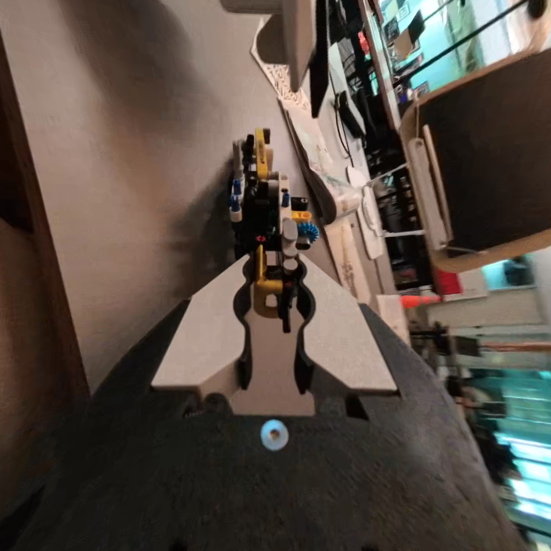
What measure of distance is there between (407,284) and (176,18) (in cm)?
213.7

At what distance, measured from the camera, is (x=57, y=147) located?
0.120 m

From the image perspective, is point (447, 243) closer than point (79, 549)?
No

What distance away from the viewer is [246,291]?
0.104 metres

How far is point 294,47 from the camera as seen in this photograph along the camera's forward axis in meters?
0.138

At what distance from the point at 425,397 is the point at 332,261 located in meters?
0.319

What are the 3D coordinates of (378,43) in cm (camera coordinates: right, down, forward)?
(85.3, -191.1, 190.7)

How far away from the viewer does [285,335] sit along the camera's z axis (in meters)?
0.238

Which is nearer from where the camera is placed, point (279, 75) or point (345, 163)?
point (279, 75)

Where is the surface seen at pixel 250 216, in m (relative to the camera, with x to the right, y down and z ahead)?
(-0.017, -0.040, 0.156)

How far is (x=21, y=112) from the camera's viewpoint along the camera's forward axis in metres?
0.112

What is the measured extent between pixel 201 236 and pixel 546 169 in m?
0.606

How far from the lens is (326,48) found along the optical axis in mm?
179

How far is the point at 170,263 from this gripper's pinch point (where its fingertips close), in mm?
71

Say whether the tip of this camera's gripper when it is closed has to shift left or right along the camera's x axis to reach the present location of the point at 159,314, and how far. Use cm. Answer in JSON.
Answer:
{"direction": "left", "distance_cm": 7.2}

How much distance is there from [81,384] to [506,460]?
3265 millimetres

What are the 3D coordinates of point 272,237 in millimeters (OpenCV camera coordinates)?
(-2, -24, 143)

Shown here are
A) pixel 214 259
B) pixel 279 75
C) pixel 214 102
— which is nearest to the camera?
pixel 214 259

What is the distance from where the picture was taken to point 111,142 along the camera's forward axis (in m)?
0.141

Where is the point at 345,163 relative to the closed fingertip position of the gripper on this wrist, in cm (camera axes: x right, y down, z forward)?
(16.3, -24.6, 38.5)

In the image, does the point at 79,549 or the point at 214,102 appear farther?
the point at 214,102

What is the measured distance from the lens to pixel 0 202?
0.125 metres

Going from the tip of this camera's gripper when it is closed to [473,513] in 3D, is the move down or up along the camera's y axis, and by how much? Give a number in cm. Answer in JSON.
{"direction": "down", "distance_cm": 5.6}

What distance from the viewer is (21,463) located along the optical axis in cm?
11.2

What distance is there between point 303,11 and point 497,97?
467 millimetres

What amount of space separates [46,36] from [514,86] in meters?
0.611

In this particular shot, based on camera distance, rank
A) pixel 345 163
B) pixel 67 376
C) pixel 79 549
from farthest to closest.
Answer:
pixel 345 163 > pixel 67 376 > pixel 79 549
